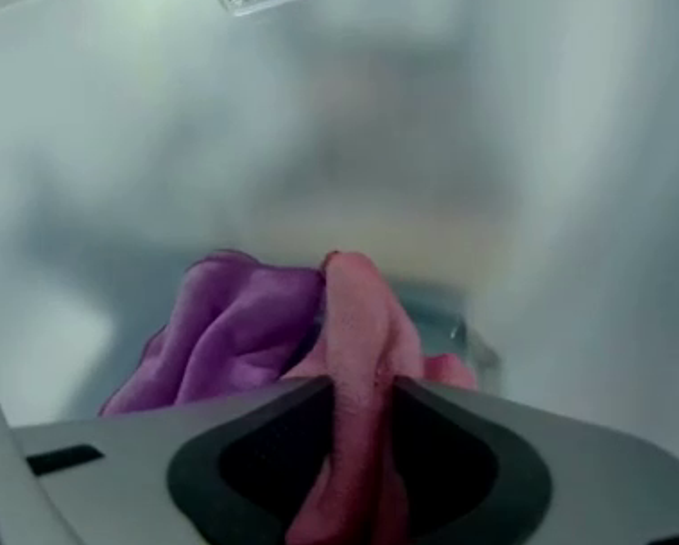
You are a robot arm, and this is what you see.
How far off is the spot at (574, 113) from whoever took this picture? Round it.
It's 13 centimeters away.
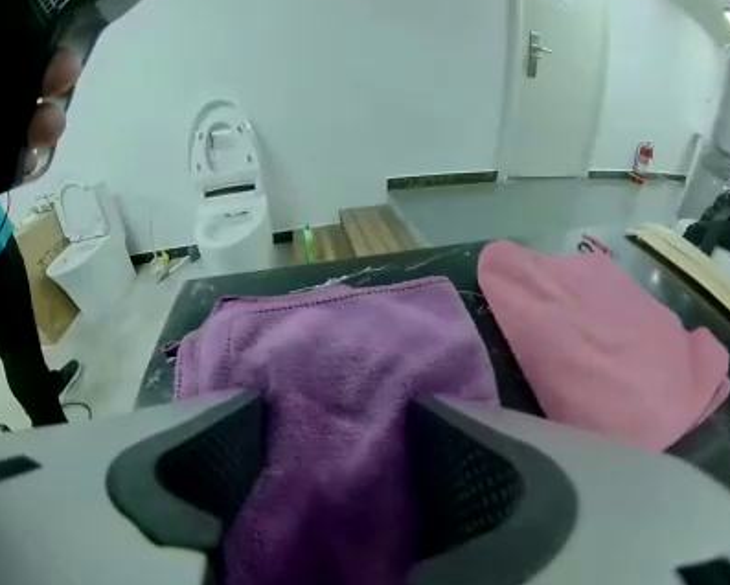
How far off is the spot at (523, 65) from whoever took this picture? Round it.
It's 144 centimeters away.
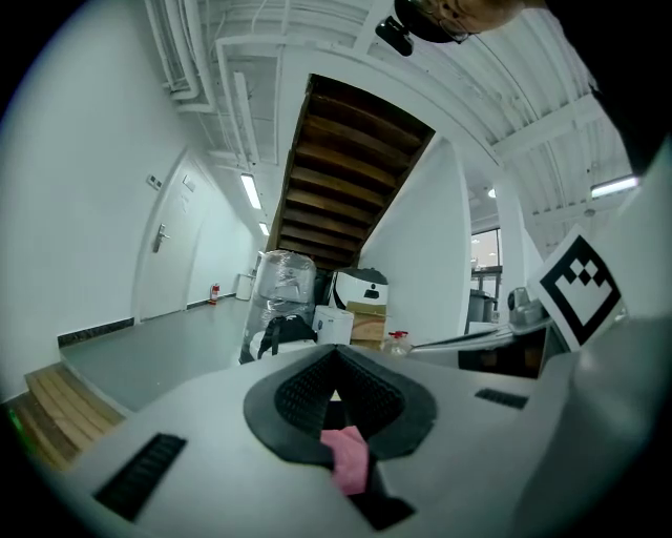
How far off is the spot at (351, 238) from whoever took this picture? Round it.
It's 236 centimeters away.
